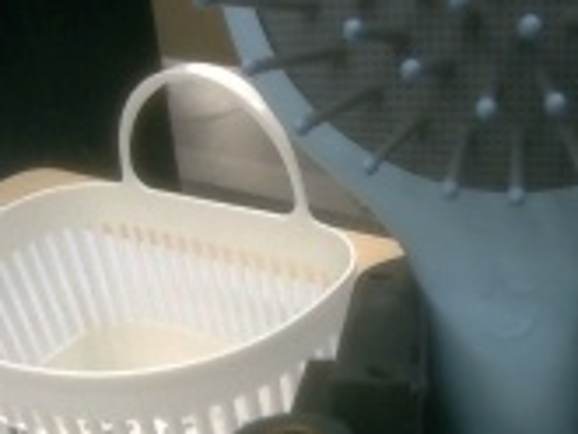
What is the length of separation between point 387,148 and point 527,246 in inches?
0.75

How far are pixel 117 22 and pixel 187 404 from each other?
4.927 feet

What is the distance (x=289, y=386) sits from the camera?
0.252 meters

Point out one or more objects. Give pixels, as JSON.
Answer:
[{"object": "hairbrush", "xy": [513, 194]}]

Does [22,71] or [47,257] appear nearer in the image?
[47,257]

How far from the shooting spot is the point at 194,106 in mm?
2915

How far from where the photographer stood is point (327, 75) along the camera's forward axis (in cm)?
8.4

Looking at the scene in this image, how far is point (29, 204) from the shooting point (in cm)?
34.7

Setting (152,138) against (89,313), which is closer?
(89,313)

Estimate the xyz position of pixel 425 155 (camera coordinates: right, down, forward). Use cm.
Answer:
(1.5, -0.7, 8.3)

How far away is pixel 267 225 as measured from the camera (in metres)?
0.315

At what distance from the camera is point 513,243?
0.268ft

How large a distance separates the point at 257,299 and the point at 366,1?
263 millimetres

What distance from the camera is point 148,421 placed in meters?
0.241

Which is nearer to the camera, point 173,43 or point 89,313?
point 89,313

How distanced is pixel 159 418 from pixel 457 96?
0.614 ft

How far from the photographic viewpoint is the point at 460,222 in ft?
0.272

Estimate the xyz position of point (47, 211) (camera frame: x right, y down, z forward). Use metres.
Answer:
(-0.101, -0.001, 0.352)
